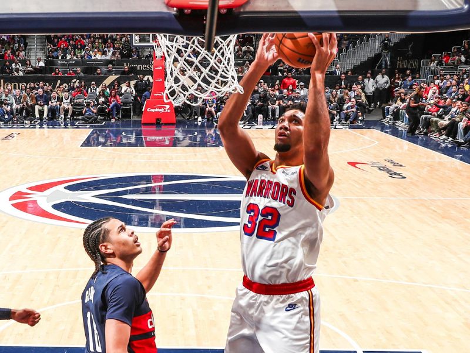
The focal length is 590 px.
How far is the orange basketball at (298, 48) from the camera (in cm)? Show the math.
Edge pixels: (274, 42), (322, 42)
True size ≈ 26.2 cm
Size in the image = 322 - 274 = 48 px
Distance = focal length * true size / size in the image = 590 * 26.2 / 48 = 322.0 cm
